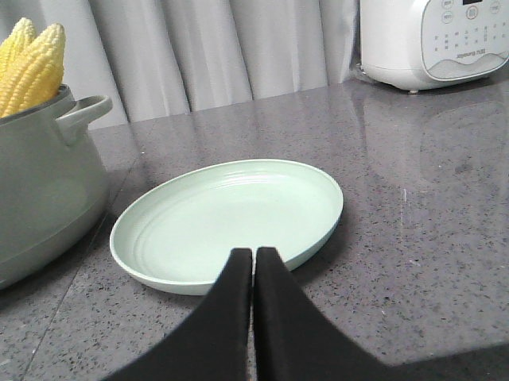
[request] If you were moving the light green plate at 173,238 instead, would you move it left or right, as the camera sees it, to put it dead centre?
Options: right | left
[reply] right
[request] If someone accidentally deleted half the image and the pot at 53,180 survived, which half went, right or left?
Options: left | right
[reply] right
